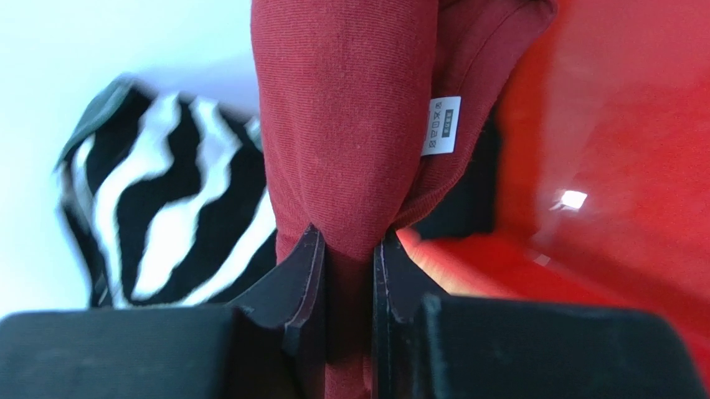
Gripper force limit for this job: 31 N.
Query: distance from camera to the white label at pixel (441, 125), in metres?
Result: Roughly 0.132 m
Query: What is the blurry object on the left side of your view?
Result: It looks like a piece of cloth with black and white stripes.
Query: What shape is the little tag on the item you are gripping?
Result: Roughly rectangular
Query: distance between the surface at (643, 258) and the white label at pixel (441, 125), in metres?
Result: Roughly 0.218 m
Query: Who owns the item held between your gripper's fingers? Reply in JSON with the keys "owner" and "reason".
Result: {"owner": null, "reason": "I can't tell who owns it from a photo."}
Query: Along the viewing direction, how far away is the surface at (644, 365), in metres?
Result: Roughly 0.031 m
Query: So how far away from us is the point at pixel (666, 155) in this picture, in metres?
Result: Roughly 0.258 m
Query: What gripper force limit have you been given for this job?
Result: The gripper force limit for this job is 31 N.
